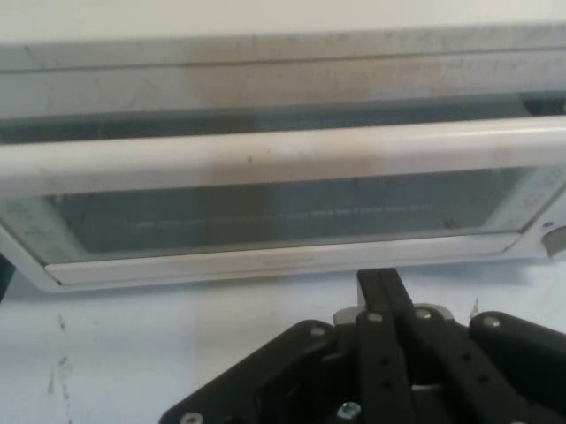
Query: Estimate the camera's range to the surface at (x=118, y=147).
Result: ~221mm
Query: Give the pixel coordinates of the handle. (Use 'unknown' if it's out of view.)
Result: (x=284, y=155)
